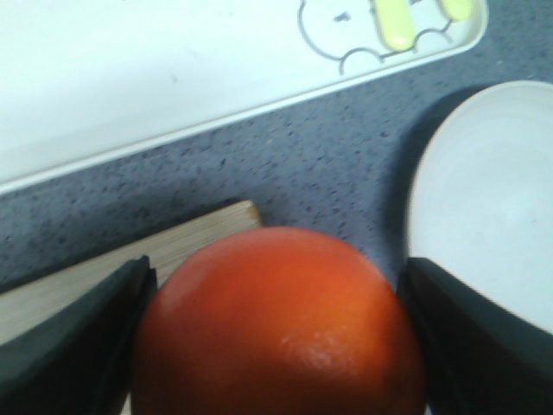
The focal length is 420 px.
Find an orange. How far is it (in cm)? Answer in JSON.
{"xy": [277, 322], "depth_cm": 8.2}
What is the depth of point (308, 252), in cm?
9.6
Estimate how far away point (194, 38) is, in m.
0.23
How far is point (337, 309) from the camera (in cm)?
8.6
